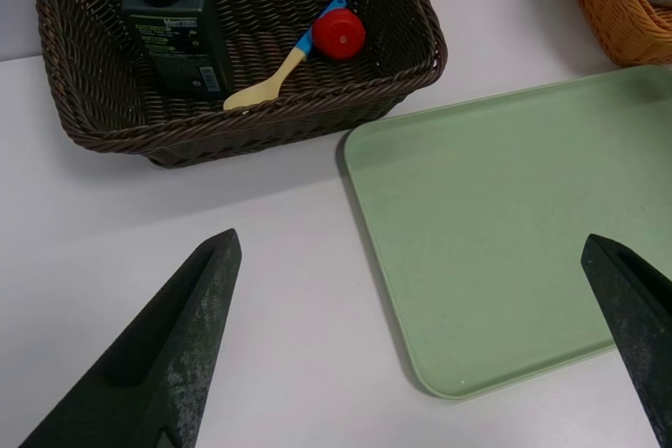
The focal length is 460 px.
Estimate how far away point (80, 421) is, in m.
0.067
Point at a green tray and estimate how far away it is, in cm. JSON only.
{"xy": [497, 176], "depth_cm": 45.0}
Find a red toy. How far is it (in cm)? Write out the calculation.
Pixel: (338, 31)
Endpoints: (318, 48), (361, 21)
Apparent size = √((361 - 318)² + (48 - 21)²) = 51 px
Actual size ≈ 4.8 cm
Distance from the camera = focal length · actual size / apparent size = 460 · 4.8 / 51 = 43.3 cm
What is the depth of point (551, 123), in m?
0.476
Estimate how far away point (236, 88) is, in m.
0.449
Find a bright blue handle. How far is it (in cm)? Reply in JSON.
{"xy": [300, 45], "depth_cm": 45.1}
